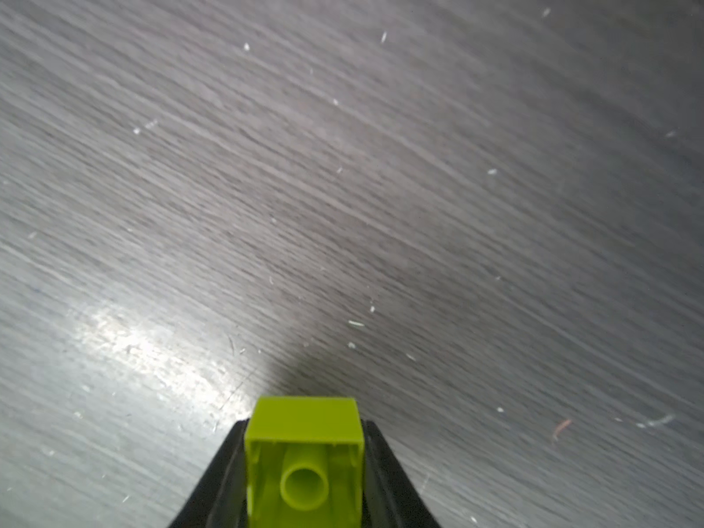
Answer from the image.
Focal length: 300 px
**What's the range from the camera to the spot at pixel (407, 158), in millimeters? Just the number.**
104

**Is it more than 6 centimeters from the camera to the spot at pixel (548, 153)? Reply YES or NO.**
YES

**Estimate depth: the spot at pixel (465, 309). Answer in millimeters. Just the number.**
111

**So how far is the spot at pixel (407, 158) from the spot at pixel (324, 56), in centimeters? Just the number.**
4

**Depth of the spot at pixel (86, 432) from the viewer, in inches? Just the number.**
4

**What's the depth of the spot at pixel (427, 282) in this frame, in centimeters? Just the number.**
11

